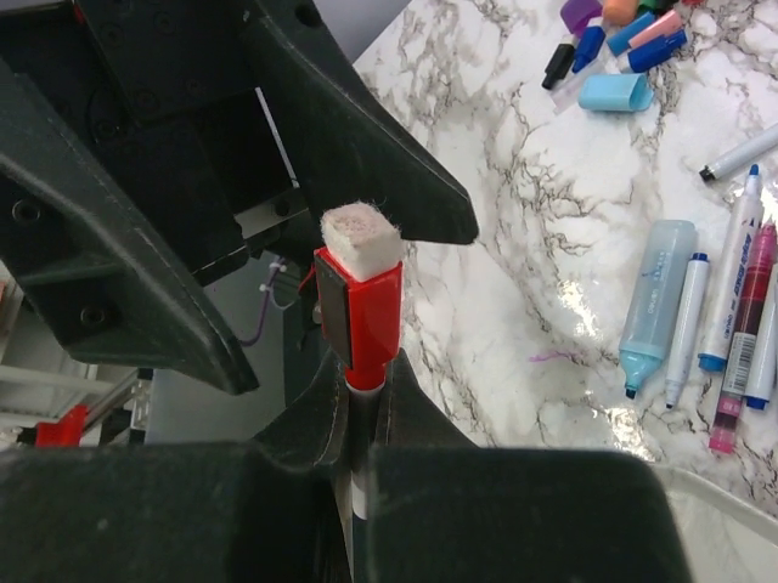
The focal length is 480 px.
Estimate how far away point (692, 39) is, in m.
0.301
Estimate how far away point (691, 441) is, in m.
0.240
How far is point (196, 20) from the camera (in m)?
0.146
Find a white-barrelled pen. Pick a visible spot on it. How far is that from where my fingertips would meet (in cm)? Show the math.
Where the fingertips would meet: pixel (372, 357), depth ≈ 14.9 cm
White-barrelled pen: pixel (682, 352), depth ≈ 24.9 cm
Forward = object depth − fingertip depth = 24.9 − 14.9 = 10.0 cm
Right of the fingertips ≈ 15.9 cm
Down from the fingertips ≈ 1.1 cm
Total distance = √(forward² + right² + down²) = √(10.0² + 15.9² + 1.1²) = 18.8 cm
